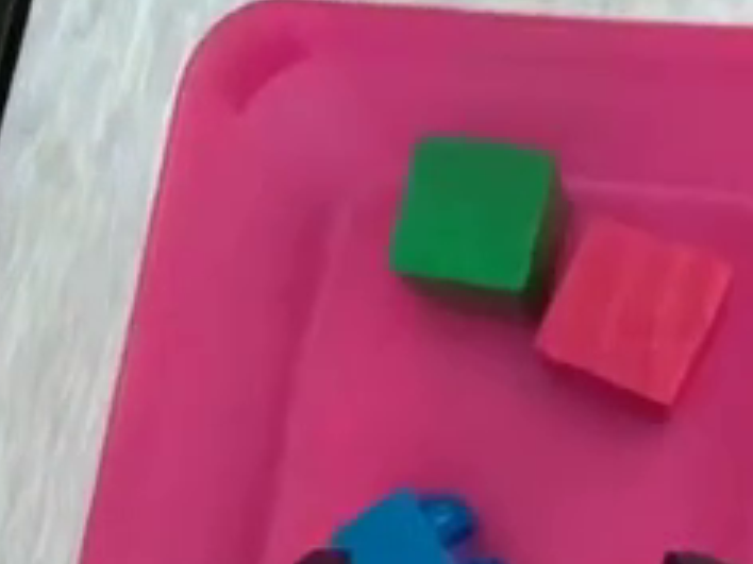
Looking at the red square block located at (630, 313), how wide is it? about 3.2 cm
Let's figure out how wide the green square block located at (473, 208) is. about 3.2 cm
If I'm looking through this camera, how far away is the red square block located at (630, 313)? about 20.7 cm
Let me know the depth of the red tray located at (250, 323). about 23.3 cm
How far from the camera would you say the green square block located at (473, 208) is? about 21.3 cm
